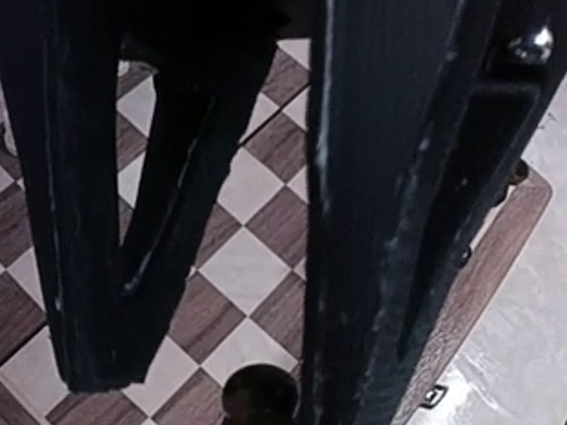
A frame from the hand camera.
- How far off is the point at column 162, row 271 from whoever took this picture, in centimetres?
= 9.7
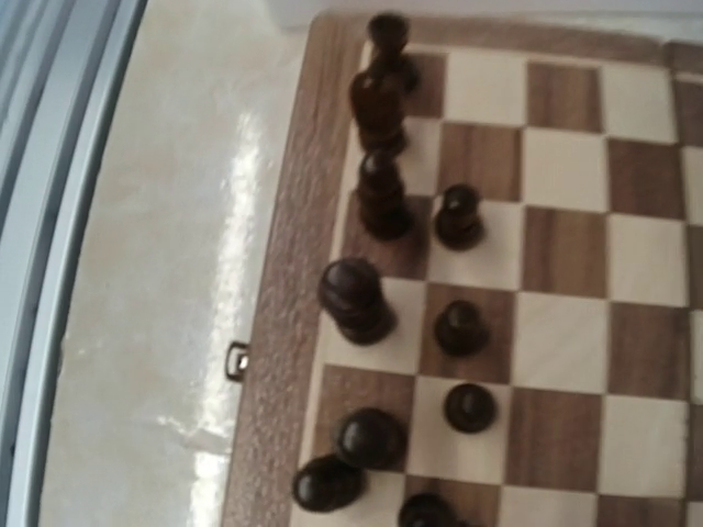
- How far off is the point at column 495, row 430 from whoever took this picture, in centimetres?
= 16.4
